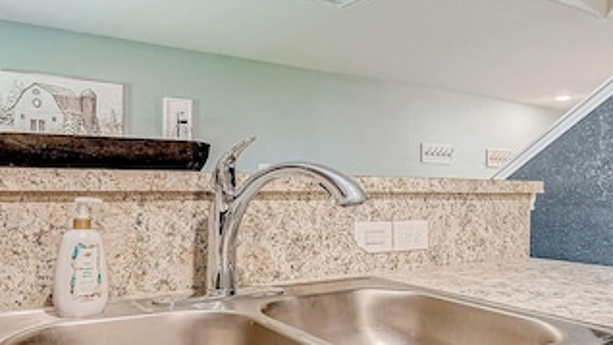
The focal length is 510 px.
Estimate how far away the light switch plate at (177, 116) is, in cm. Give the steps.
Edge pixels: (177, 97), (177, 139)
Actual size ≈ 33.4 cm
Size in pixels = 139 - 97 = 42 px
Depth = focal length · actual size / size in pixels = 510 · 33.4 / 42 = 405.6 cm
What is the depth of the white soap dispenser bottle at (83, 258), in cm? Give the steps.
Edge pixels: (80, 197), (79, 317)
Actual size ≈ 17.4 cm
Size in pixels = √((80 - 79)² + (317 - 197)²) = 120 px
Depth = focal length · actual size / size in pixels = 510 · 17.4 / 120 = 74.0 cm
